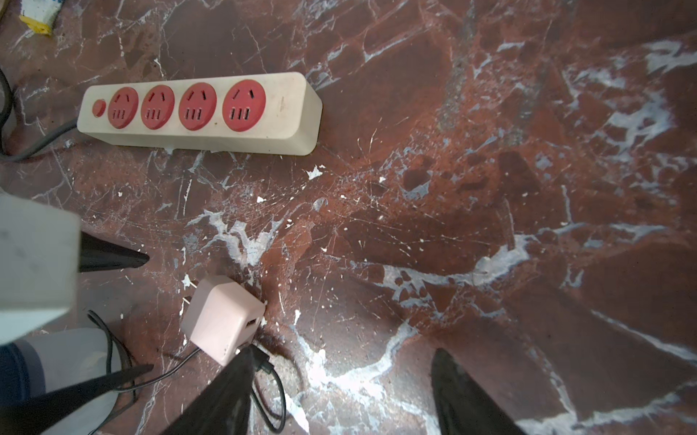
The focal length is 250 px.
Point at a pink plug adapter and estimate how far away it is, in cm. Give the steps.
Pixel: (223, 314)
Edges: (193, 296), (250, 340)
Apparent size = √((250 - 193)² + (340 - 296)²) = 72 px
True size ≈ 5.1 cm
Depth = focal length × true size / apparent size = 250 × 5.1 / 72 = 17.7 cm
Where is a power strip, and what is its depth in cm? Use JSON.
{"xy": [243, 114], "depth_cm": 17.6}
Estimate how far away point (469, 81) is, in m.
0.161
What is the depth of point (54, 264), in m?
0.069
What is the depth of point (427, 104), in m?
0.168
